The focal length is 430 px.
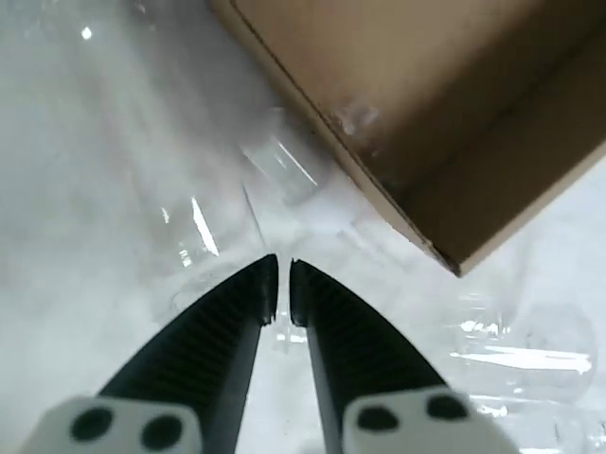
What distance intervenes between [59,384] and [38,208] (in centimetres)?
6.9

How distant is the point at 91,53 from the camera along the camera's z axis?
13.7 cm

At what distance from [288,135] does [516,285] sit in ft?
0.380

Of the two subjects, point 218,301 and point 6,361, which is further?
point 6,361

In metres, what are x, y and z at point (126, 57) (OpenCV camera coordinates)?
(-0.060, -0.055, 0.139)

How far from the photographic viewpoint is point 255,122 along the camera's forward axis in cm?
15.0

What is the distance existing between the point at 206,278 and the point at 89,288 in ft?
0.138

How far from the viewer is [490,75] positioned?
162 millimetres

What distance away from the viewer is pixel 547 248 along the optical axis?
7.13 inches

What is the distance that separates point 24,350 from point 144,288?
51mm

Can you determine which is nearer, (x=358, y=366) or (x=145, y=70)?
(x=358, y=366)

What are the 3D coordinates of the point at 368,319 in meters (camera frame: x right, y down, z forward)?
(0.014, 0.023, 0.108)

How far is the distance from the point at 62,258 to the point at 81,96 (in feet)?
0.187

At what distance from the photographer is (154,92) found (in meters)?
0.143

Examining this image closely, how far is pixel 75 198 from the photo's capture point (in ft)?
0.486

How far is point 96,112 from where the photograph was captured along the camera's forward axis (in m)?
0.142

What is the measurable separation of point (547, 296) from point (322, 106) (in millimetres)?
128

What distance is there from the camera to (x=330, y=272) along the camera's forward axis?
0.553ft

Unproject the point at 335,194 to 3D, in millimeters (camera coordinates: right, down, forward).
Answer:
(9, -12, 160)

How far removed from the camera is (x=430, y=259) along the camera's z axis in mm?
174
